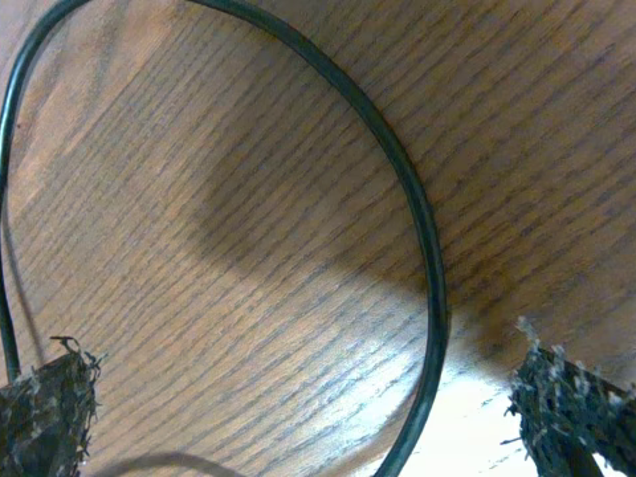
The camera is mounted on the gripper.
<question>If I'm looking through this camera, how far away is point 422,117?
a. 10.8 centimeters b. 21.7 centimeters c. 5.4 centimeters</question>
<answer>a</answer>
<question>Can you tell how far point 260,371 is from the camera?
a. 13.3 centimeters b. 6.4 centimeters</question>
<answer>a</answer>
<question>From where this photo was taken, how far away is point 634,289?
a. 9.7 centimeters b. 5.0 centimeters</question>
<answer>a</answer>
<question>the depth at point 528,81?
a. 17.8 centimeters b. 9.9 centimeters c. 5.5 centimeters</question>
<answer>b</answer>
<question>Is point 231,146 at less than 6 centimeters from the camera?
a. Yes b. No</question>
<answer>b</answer>
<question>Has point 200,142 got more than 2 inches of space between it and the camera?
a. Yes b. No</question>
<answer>a</answer>
